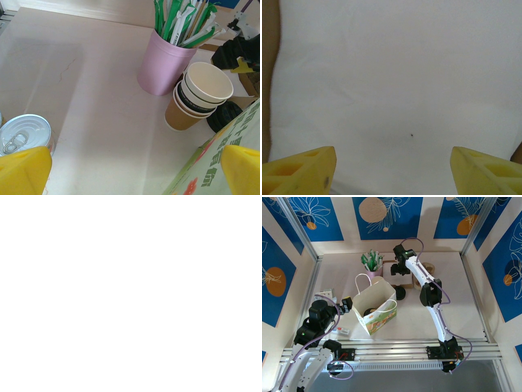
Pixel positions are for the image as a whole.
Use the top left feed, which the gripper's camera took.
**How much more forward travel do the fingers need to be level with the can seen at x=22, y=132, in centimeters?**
14.1 cm

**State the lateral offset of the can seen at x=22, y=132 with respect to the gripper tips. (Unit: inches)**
7.0 in to the left

